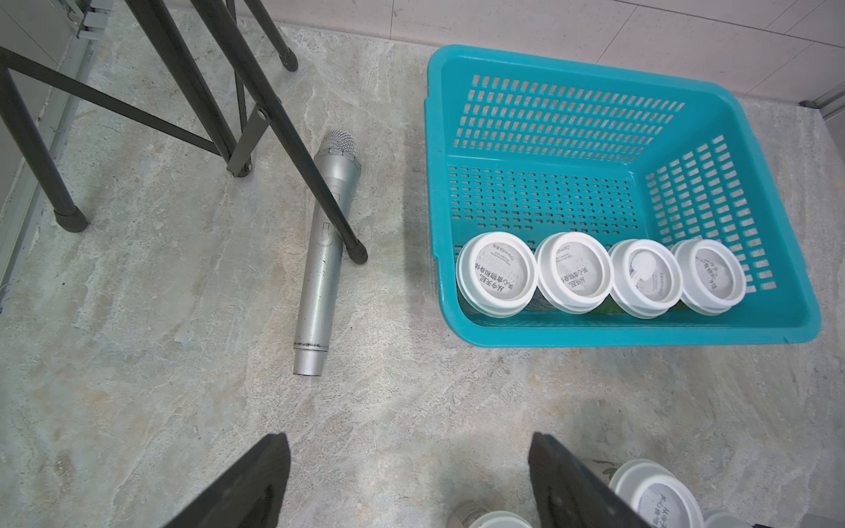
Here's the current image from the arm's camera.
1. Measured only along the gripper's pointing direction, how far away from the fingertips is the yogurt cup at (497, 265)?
About 172 mm, forward only.
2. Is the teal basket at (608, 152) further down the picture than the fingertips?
No.
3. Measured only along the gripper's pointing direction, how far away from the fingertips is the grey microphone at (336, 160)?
About 246 mm, forward only.
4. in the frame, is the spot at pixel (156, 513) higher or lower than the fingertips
The spot at pixel (156, 513) is lower in the frame.
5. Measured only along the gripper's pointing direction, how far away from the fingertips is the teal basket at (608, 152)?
About 343 mm, forward only.
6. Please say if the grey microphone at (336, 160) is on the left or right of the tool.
Going by the photo, left.
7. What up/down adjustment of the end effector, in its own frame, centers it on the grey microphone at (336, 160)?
The gripper should go 50 mm up.
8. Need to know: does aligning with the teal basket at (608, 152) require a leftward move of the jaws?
No
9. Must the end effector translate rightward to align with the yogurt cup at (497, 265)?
Yes
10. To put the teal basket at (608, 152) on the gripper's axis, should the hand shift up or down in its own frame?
It's up.
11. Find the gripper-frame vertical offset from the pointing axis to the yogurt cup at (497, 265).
It's 22 mm down.
